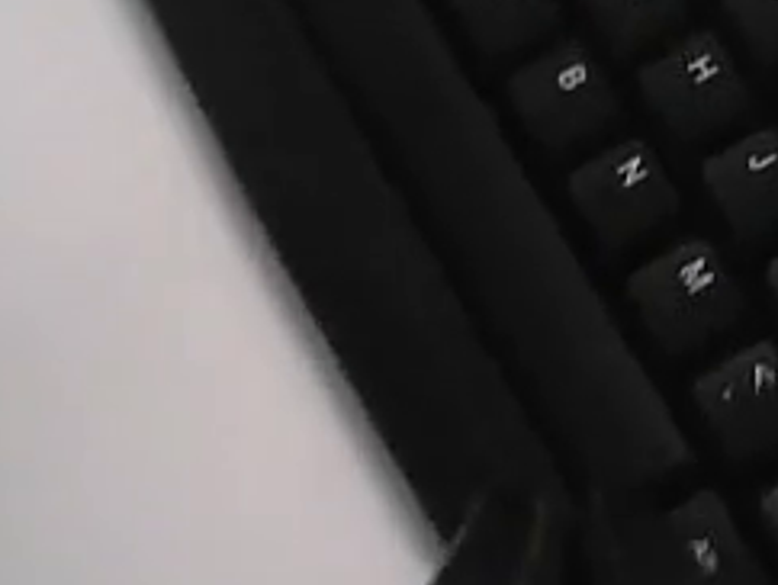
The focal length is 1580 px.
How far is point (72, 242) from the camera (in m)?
0.266
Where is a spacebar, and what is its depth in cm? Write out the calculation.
Pixel: (509, 261)
Endpoints: (422, 224), (516, 168)
Size in the image = sqrt((516 - 422)^2 + (224 - 168)^2) = 109 px
Physical size: about 1.7 cm
Depth = focal length * physical size / size in the image = 1580 * 1.7 / 109 = 24.6 cm
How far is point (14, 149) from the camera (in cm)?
27.0
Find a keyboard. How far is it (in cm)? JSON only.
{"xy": [724, 133], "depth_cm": 25.0}
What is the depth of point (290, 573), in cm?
25.2
